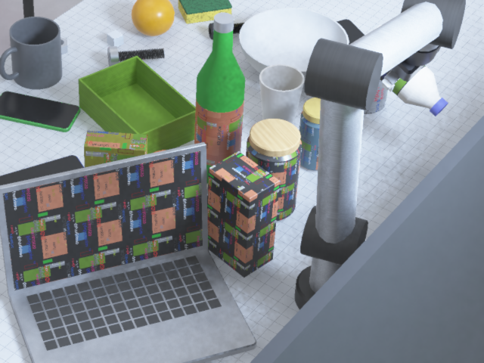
Query: Taking 4 m as the threshold, is the bowl @ (286, 37) beyond it from the camera? Answer in JSON.
Result: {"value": false}
Query: what is distance between the spot at (187, 132) and the bottle @ (220, 97)
(in m) Answer in JSON.
Result: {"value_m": 0.20}
Query: how far is the bolt @ (126, 55) from the bowl @ (286, 37) in real life
(in m) Answer in JSON.
Result: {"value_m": 0.30}
Query: Report the depth difference of the bolt @ (126, 55) with respect to the bottle @ (220, 97). (in m) Answer in JSON.
Result: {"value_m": 0.33}
